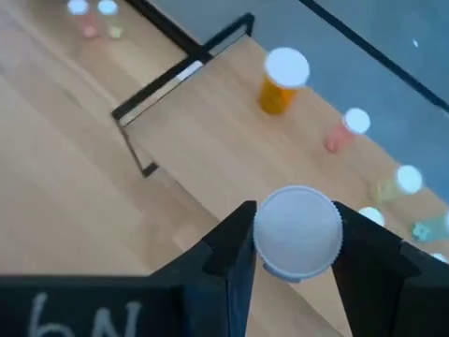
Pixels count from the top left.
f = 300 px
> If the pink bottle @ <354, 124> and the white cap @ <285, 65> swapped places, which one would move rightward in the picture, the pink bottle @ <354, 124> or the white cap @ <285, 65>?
The white cap
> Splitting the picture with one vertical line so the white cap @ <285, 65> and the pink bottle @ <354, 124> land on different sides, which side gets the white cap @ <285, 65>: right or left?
Left
